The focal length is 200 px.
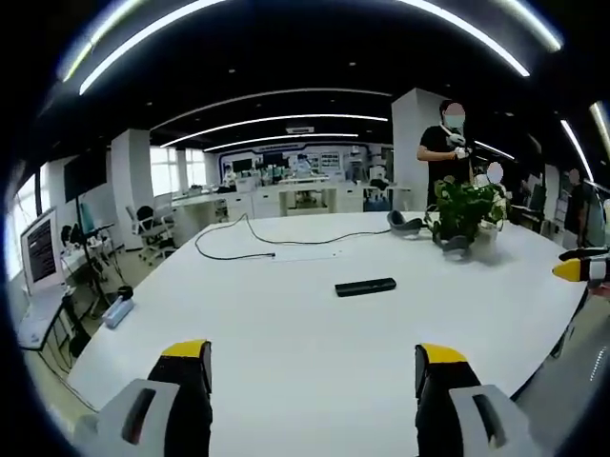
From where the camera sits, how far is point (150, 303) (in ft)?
1.322

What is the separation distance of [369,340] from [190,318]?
383 mm

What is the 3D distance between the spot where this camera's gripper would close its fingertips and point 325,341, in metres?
0.236

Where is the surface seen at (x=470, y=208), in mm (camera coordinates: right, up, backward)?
(552, 125, -550)

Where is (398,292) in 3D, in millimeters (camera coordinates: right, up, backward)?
(200, -116, -442)

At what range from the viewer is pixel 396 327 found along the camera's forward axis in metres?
0.338

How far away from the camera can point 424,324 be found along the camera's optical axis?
334mm

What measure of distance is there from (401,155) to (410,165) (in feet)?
1.084

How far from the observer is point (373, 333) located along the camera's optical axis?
1.095 ft

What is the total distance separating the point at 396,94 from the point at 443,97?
862mm

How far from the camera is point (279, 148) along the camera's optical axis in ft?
14.743

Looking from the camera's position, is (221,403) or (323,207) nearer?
(221,403)

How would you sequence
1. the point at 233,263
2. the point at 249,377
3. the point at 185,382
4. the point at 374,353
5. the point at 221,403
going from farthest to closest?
the point at 233,263 → the point at 374,353 → the point at 249,377 → the point at 221,403 → the point at 185,382

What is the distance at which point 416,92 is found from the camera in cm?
206.6

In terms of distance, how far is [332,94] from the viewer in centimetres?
299.0

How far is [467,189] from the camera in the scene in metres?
0.580

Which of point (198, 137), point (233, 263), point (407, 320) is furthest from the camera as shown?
point (198, 137)

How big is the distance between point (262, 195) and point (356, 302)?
2409 millimetres

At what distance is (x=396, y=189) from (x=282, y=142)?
10.124 feet

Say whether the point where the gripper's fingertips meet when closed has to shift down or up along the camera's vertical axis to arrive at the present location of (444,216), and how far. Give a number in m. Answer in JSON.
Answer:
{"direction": "up", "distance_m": 0.155}

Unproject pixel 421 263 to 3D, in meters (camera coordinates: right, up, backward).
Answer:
(0.333, -0.059, -0.564)

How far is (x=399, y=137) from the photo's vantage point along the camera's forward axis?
2.904 meters

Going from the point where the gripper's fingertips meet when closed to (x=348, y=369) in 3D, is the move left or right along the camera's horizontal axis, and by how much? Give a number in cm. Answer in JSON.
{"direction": "right", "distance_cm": 5.4}

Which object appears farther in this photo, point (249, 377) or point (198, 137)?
point (198, 137)

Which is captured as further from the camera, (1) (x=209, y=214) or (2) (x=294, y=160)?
(2) (x=294, y=160)

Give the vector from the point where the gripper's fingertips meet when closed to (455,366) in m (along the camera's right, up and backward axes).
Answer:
(0.071, -0.009, 0.058)

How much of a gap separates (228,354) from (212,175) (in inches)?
209.04
